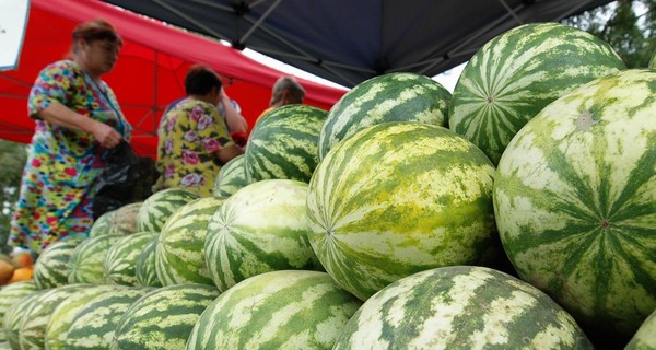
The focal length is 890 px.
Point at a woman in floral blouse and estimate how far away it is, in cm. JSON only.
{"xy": [68, 140], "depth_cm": 405.7}
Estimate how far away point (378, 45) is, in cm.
518.1
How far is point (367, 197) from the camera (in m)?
2.144
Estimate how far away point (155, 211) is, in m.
3.169
